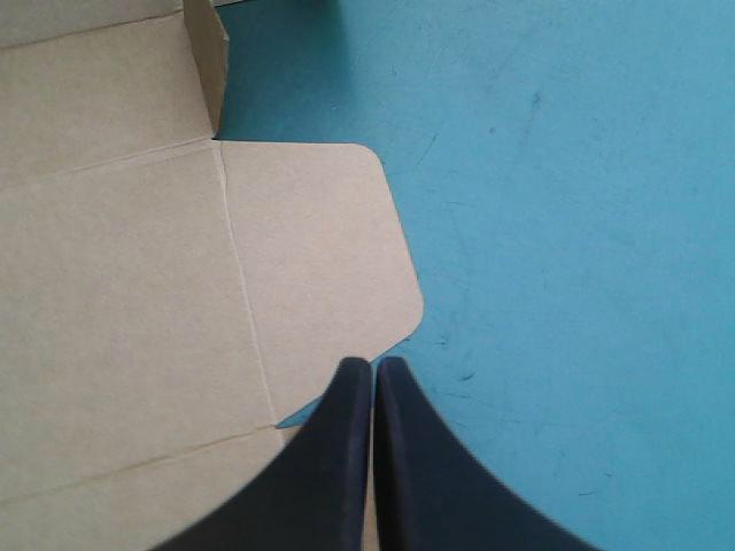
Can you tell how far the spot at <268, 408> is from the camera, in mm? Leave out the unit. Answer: 309
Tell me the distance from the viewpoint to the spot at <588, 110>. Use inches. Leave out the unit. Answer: 14.4
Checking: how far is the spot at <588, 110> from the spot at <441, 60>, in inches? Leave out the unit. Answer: 3.9
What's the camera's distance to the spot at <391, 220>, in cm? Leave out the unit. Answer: 34.0
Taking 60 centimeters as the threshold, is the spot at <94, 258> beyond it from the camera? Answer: Nope.
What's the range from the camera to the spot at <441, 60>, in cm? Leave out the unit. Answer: 37.4
